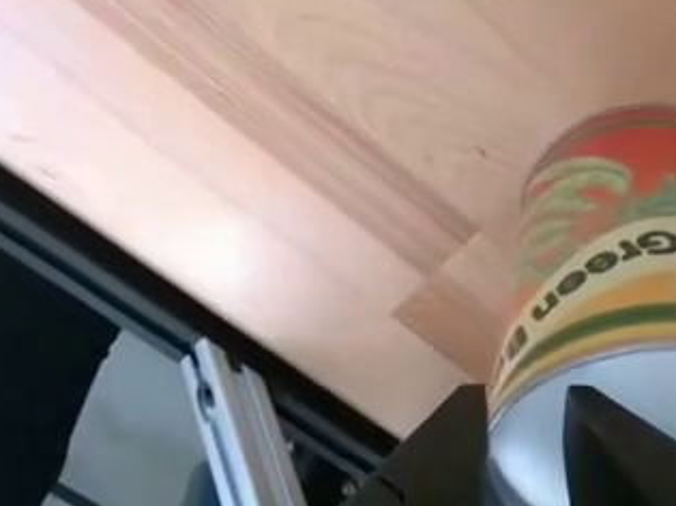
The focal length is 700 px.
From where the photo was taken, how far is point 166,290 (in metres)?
0.264

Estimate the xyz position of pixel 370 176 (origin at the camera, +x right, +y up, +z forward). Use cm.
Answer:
(1.1, 2.3, 20.9)

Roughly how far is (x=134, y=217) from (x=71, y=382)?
0.395 m

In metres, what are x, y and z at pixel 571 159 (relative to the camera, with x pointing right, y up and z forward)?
(0.057, 0.023, 0.162)

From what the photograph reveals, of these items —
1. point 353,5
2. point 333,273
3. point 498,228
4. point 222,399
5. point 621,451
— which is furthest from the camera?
point 222,399

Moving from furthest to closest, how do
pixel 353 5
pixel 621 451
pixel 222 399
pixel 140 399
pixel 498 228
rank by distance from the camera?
pixel 140 399
pixel 222 399
pixel 498 228
pixel 353 5
pixel 621 451

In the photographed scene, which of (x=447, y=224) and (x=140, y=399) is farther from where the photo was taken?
(x=140, y=399)

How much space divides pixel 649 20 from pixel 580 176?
0.045 metres

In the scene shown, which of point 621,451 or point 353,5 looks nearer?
point 621,451

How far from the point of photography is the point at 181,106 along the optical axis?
216mm

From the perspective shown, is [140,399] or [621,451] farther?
[140,399]

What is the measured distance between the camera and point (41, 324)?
558mm

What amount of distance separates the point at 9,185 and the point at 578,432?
0.743 feet

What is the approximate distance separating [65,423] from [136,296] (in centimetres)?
40.4

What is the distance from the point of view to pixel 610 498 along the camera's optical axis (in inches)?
2.85

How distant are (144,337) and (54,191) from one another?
61 mm

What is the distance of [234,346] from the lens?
0.871 feet

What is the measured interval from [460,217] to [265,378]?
105mm

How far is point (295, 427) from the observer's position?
0.266 m

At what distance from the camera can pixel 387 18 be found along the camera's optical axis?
0.181 m

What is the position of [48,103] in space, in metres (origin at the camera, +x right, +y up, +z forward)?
(-0.086, 0.045, 0.231)

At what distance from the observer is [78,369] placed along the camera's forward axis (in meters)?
0.595

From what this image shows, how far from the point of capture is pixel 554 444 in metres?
0.113
